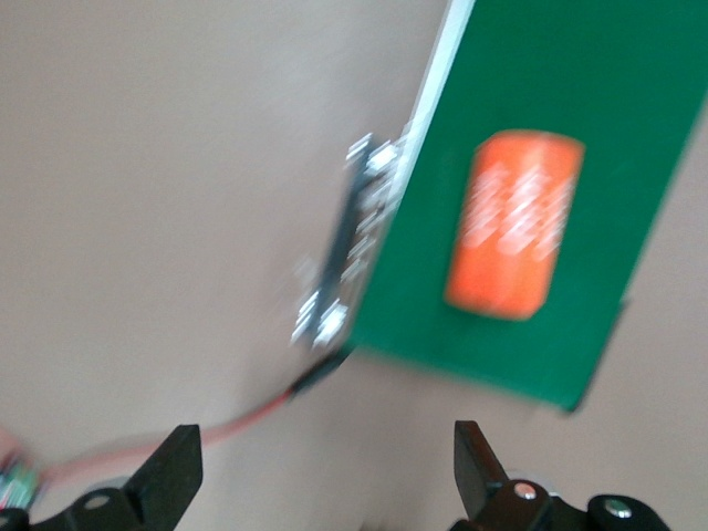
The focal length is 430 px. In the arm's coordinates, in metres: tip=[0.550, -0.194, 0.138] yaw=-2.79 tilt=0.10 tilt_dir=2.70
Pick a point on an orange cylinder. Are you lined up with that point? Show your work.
Orange cylinder: pixel (524, 170)
Spot straight below the gripper: (328, 323)
Gap right in the picture ≈ 0.102 m
Gap up in the picture ≈ 0.100 m
Picture right, in the arm's axes = (cos(yaw), sin(yaw)) = (cos(-2.79), sin(-2.79)) = (-0.939, -0.344)
Picture up, in the arm's axes = (-sin(yaw), cos(yaw)) = (0.344, -0.939)
Move = gap right * picture right + gap up * picture up = 0.102 * (-0.939, -0.344) + 0.100 * (0.344, -0.939) = (-0.061, -0.129) m
Goal = tip + move = (0.550, -0.194) + (-0.061, -0.129) = (0.489, -0.323) m
Length of the move = sqrt((-0.061)^2 + (-0.129)^2) = 0.143 m
Lined up (within 0.02 m)? 0.143 >= 0.02, so no
